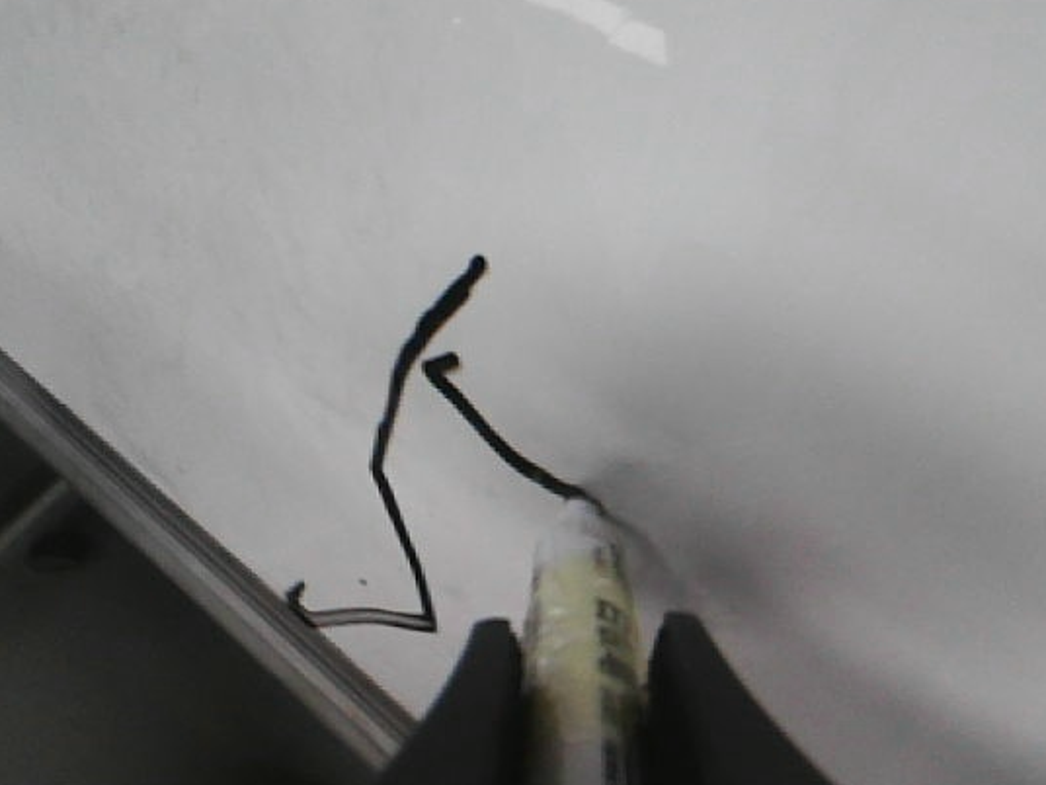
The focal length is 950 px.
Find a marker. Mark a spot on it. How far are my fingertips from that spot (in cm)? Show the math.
Where the fingertips would meet: at (599, 693), depth ≈ 11.7 cm
Marker: at (582, 661), depth ≈ 10.0 cm
Ahead = object depth - fingertip depth = 10.0 - 11.7 = -1.7 cm
Right of the fingertips ≈ -0.2 cm
Down from the fingertips ≈ -0.8 cm
Straight-line distance = √(ahead² + right² + down²) = √((-1.7)² + (-0.2)² + (-0.8)²) = 1.9 cm
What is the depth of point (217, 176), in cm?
22.3
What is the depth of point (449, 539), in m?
0.22
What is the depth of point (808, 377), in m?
0.16
